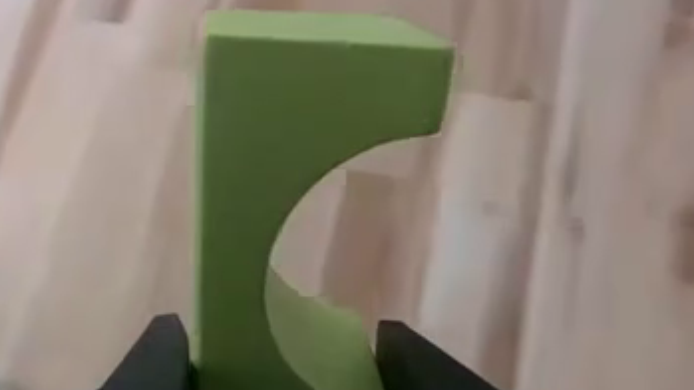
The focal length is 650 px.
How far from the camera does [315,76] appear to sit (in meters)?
0.07

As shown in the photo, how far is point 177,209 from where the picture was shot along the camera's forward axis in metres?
0.31

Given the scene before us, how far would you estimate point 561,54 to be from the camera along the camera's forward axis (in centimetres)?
33.3

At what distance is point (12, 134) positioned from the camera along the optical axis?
1.064ft

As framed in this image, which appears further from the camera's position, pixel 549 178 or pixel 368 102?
pixel 549 178

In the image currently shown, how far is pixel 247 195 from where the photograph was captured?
0.247 ft

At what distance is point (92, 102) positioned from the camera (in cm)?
33.0

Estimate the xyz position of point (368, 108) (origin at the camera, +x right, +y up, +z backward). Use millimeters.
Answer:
(2, 9, -74)

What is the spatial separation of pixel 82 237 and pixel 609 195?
0.807 feet

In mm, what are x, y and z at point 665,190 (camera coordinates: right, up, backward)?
(138, 1, -306)

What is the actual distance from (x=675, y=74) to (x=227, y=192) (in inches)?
12.05

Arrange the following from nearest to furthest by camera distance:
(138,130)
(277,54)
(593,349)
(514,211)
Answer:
1. (277,54)
2. (593,349)
3. (514,211)
4. (138,130)

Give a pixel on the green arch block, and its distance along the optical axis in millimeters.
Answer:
[237,221], 76 millimeters

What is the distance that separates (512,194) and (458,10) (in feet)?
0.33

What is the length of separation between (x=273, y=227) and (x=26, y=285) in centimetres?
26.4

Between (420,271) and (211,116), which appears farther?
(420,271)

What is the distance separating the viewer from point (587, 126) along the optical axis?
31.9cm

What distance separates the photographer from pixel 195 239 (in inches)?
3.03
